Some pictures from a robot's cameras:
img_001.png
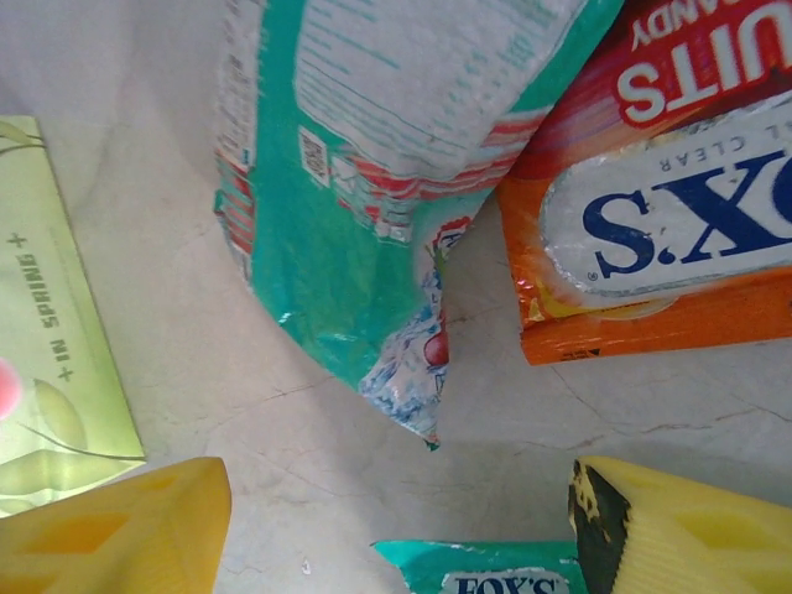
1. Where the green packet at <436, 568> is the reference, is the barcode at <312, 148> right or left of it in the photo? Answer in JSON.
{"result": "left"}
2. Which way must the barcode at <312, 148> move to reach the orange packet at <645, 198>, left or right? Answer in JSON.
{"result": "right"}
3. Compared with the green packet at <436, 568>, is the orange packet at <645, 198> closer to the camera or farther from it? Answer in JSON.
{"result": "closer"}
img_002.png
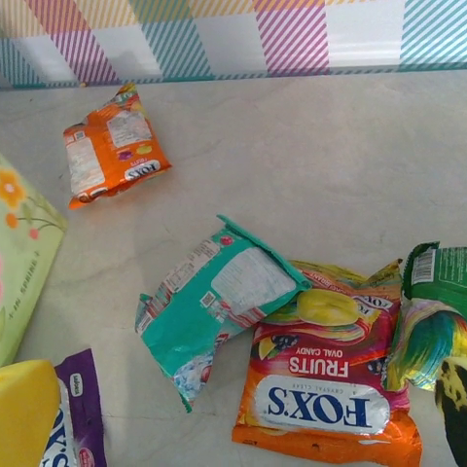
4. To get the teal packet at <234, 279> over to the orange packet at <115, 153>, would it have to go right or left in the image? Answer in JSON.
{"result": "left"}
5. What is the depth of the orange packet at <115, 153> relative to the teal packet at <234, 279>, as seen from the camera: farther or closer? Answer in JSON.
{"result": "farther"}
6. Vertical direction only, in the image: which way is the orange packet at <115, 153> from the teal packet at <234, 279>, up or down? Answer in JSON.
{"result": "up"}
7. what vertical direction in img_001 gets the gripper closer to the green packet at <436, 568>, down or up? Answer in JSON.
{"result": "down"}
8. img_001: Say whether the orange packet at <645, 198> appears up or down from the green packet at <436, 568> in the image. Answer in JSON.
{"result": "up"}
